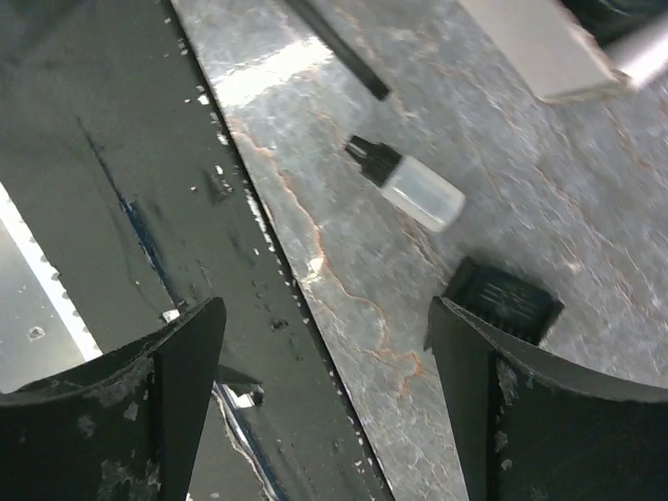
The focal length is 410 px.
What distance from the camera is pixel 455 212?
171mm

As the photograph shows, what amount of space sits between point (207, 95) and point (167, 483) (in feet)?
0.501

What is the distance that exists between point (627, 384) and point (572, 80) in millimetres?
101

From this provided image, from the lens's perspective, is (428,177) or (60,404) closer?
(60,404)

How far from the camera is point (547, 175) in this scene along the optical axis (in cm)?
17.6

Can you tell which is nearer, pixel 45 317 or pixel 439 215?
pixel 439 215

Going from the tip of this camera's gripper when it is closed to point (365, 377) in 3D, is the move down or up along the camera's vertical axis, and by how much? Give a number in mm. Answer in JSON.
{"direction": "down", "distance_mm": 45}

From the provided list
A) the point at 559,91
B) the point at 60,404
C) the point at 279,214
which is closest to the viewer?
the point at 60,404

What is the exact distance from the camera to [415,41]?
0.550ft

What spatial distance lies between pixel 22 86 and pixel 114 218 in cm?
7.2

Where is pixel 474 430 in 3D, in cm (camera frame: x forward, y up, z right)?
(10.6, -4.7, 3.7)

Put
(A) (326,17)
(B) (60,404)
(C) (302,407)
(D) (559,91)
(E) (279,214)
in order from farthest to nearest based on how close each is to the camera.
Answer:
(C) (302,407)
(E) (279,214)
(A) (326,17)
(D) (559,91)
(B) (60,404)

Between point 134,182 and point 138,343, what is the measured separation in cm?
11.8

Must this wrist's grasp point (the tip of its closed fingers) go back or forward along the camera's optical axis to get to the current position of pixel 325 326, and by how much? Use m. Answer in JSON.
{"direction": "forward", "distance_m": 0.058}

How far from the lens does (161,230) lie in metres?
0.200

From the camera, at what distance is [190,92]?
182 millimetres

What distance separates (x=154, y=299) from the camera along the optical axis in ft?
0.685

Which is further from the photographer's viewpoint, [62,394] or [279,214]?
[279,214]

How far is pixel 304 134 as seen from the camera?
18.3 cm

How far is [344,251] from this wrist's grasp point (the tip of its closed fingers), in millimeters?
51

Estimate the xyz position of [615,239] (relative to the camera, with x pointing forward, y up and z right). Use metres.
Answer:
(0.180, 0.005, 0.126)

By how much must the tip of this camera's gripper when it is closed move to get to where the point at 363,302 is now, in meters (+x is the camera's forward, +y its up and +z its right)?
(0.052, -0.004, 0.017)

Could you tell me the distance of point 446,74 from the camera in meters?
0.170

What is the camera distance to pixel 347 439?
0.732 feet

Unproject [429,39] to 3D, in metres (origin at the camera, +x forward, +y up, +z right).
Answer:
(0.167, 0.087, 0.040)

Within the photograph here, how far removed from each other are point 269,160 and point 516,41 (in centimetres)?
10.9

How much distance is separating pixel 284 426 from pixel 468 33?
21.0cm
